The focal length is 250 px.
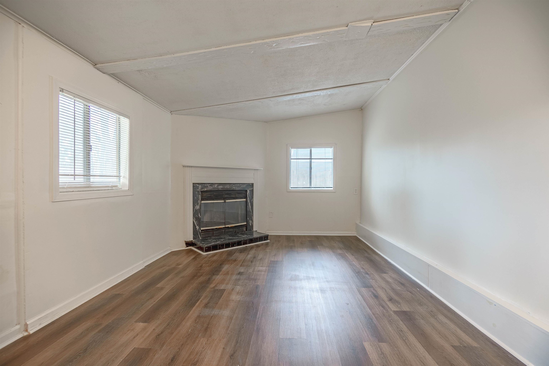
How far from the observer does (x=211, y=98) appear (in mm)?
3908

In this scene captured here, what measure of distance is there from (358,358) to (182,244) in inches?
144

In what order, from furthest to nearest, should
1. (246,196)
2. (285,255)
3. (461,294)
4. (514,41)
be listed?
(246,196) → (285,255) → (461,294) → (514,41)

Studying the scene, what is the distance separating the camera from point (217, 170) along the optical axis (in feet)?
16.3

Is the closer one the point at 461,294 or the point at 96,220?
the point at 461,294

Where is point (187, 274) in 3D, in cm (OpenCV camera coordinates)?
(-113, 118, 327)

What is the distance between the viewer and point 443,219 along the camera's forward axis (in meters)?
2.60

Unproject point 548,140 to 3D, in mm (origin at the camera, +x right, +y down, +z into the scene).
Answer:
(1704, -262, 1567)

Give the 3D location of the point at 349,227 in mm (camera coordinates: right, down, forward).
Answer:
(1690, 999, 5699)

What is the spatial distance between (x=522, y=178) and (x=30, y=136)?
3670mm

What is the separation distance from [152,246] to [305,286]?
2.42 meters

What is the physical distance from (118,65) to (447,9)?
3264 mm

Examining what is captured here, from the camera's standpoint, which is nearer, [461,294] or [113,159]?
[461,294]

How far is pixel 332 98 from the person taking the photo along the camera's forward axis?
4.57 meters

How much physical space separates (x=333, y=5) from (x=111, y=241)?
3.29m

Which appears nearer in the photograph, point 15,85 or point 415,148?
point 15,85

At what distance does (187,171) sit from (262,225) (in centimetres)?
205

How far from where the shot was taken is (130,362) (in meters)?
1.64

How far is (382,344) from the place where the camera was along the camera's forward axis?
1.83 metres

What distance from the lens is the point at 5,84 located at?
5.98 ft

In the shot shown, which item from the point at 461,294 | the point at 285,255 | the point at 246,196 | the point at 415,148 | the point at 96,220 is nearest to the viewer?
the point at 461,294

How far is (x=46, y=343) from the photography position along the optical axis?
1836mm

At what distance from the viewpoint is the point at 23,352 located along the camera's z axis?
5.68ft
